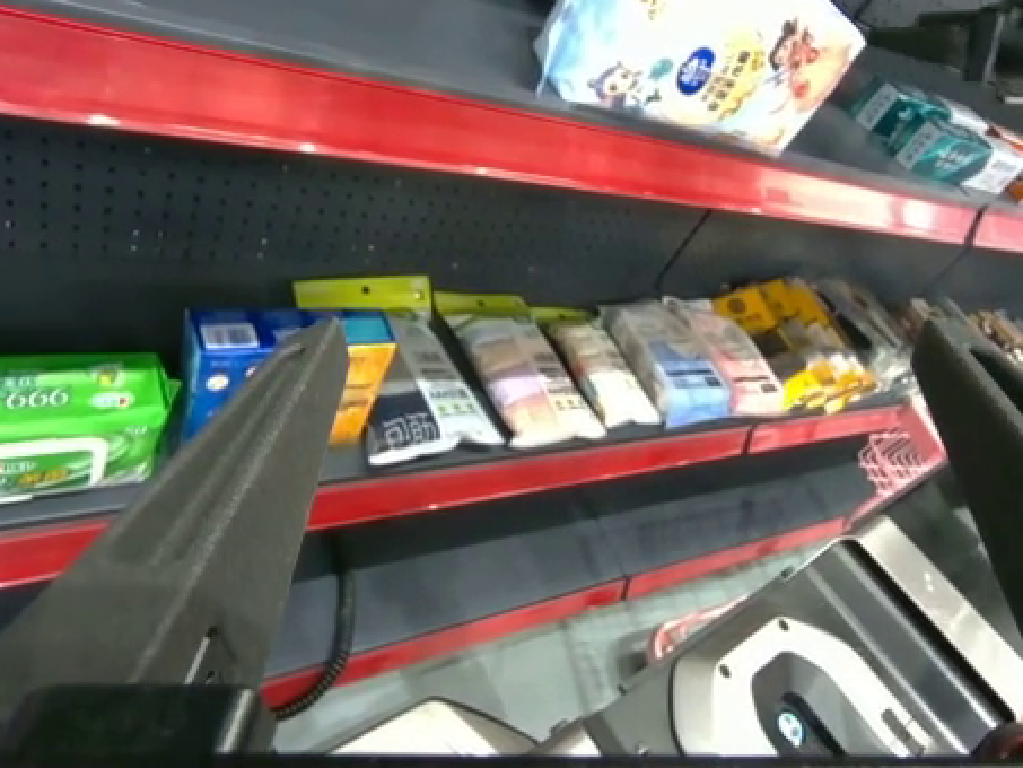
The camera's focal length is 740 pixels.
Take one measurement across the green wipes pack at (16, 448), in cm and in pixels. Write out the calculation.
Real span ≈ 11.2 cm
Opposite edges: (12, 357), (19, 499)
Span in pixels = √((19 − 12)² + (499 − 357)²) = 142 px
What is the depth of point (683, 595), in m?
1.49
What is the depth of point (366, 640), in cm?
104.6
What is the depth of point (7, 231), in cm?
60.8
